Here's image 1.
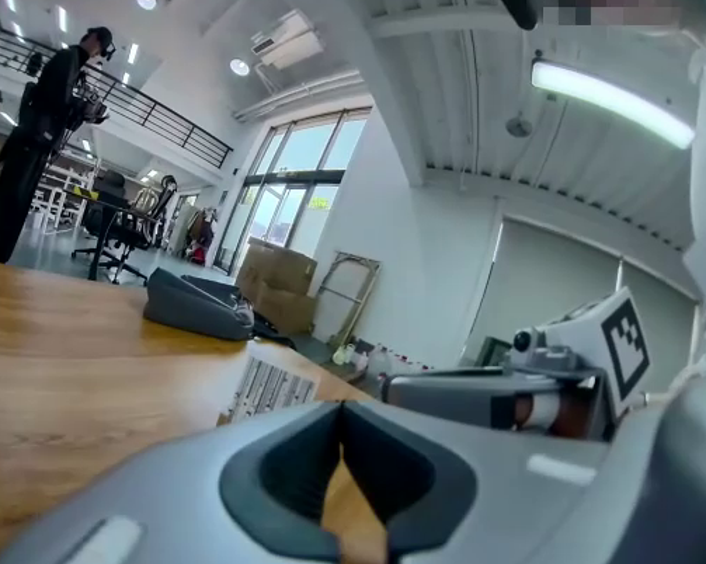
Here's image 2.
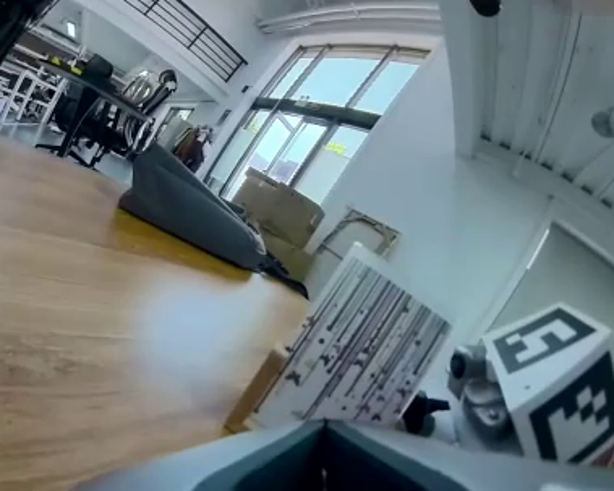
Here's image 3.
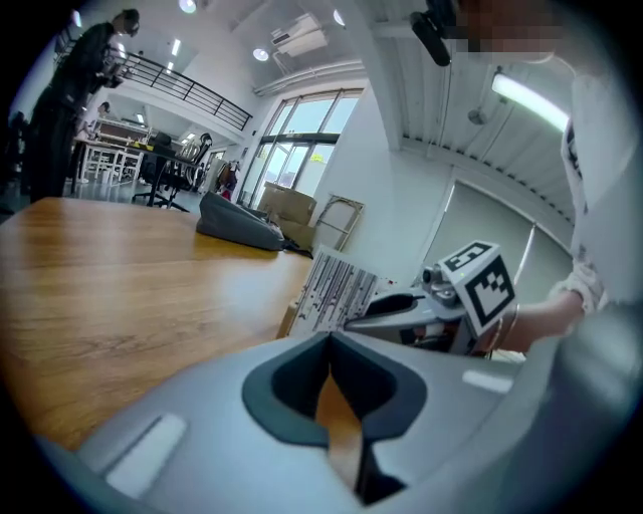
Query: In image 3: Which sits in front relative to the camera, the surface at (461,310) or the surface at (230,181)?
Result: The surface at (461,310).
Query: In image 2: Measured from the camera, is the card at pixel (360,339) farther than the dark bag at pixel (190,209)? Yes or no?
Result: No.
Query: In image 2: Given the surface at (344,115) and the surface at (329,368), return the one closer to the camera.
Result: The surface at (329,368).
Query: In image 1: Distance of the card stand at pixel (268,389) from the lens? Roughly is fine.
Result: 0.2 m.
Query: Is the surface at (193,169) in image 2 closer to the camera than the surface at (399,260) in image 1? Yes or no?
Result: No.
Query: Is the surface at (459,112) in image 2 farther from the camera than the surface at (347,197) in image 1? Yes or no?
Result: No.
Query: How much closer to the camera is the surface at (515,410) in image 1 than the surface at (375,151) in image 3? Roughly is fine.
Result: 2.2 m.
